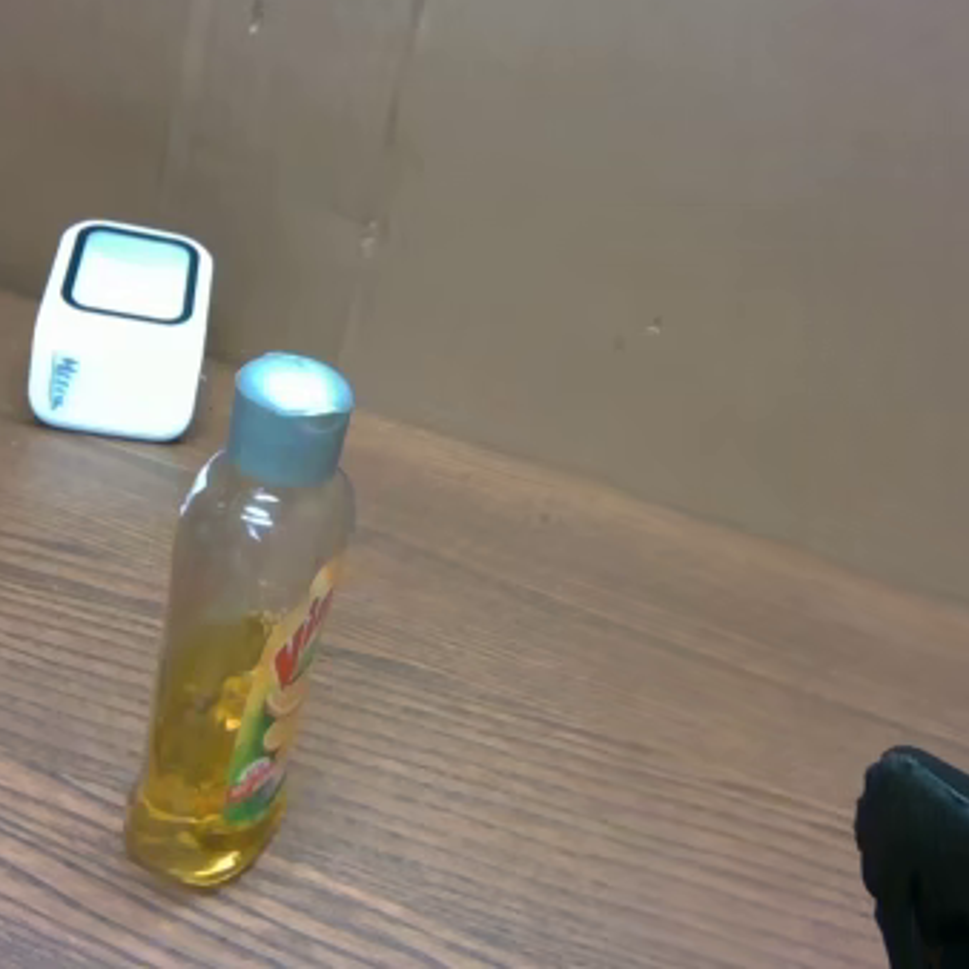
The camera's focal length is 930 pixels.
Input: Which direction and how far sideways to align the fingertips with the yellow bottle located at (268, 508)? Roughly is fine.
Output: About 4 cm to the left.
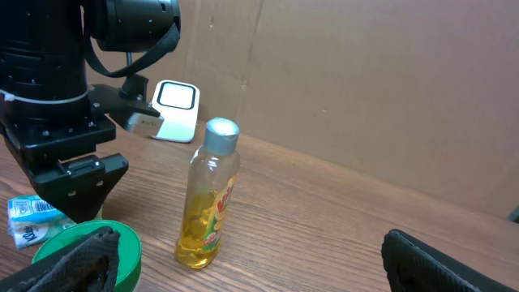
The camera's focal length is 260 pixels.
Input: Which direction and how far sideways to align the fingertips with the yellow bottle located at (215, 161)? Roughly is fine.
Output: About 4 cm to the left.
